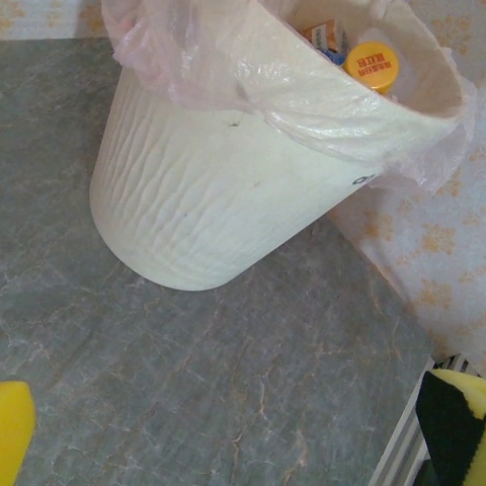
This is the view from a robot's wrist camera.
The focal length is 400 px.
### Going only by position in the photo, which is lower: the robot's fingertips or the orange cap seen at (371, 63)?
The robot's fingertips.

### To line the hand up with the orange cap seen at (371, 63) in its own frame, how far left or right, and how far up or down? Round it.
Right: 8 cm, up: 7 cm.

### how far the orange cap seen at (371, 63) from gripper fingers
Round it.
Roughly 21 cm.

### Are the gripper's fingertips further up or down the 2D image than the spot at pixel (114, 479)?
Up.

